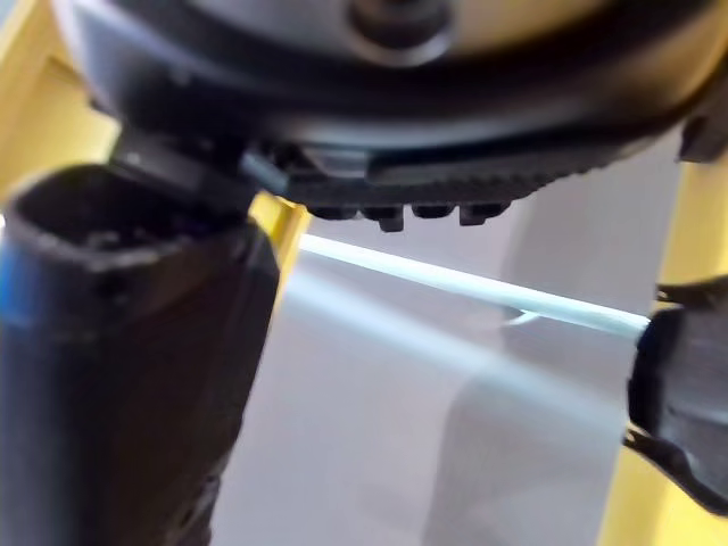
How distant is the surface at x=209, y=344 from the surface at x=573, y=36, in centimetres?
6.9 cm.

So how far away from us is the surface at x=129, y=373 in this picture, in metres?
0.050 m.

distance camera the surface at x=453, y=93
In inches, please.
1.8 in.

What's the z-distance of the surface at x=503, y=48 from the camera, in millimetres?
42 mm.

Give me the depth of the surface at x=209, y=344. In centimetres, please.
6.0 cm.

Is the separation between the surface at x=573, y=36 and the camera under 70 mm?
Yes.

